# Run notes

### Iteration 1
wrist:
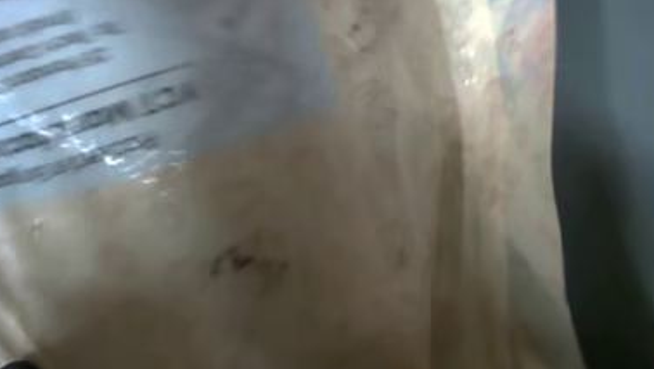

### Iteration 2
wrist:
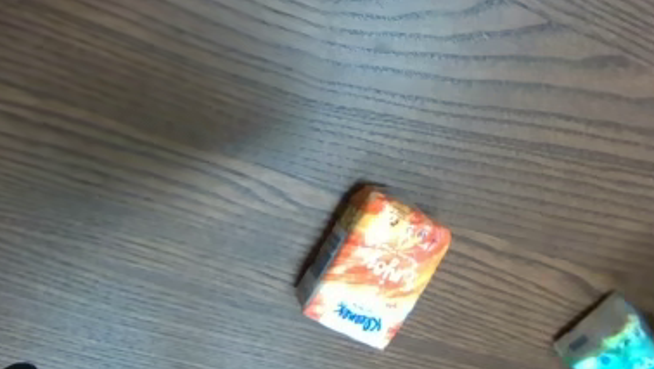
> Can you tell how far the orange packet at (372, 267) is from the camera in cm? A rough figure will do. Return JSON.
{"estimate_cm": 29}
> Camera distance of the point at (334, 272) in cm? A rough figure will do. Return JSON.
{"estimate_cm": 28}
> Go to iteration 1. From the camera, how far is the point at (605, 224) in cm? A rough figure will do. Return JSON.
{"estimate_cm": 10}
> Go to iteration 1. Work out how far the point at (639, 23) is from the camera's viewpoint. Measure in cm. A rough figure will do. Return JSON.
{"estimate_cm": 10}
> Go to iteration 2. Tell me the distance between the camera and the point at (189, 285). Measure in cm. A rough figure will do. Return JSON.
{"estimate_cm": 30}
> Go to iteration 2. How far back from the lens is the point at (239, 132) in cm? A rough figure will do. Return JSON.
{"estimate_cm": 28}
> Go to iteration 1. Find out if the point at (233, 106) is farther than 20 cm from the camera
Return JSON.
{"estimate": false}
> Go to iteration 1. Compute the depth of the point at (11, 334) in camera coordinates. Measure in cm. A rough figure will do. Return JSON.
{"estimate_cm": 9}
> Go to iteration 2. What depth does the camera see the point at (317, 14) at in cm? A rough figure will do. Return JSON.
{"estimate_cm": 27}
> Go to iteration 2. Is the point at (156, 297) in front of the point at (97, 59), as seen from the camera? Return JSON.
{"estimate": false}
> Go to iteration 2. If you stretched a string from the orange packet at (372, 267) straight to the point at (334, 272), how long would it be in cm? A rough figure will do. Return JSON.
{"estimate_cm": 2}
